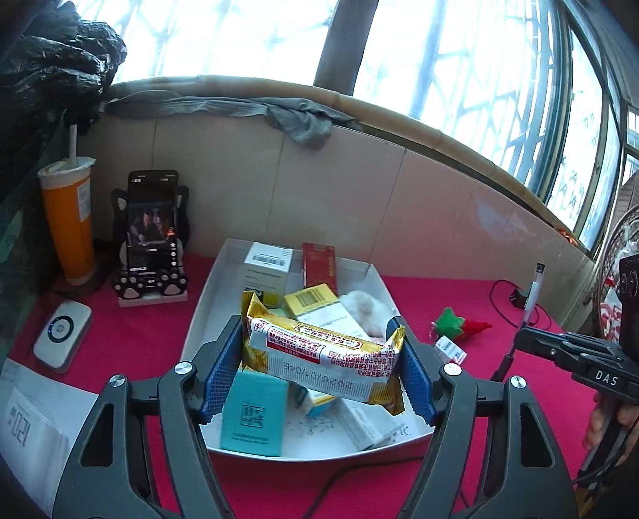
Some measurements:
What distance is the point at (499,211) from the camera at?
About 19.0 in.

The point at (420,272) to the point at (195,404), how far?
About 20.9 in.

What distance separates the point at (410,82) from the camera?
About 17.5 in.

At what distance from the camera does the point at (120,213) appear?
About 9.9 in.

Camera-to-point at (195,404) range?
About 2.4 in.

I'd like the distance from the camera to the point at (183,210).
About 12.3 in.

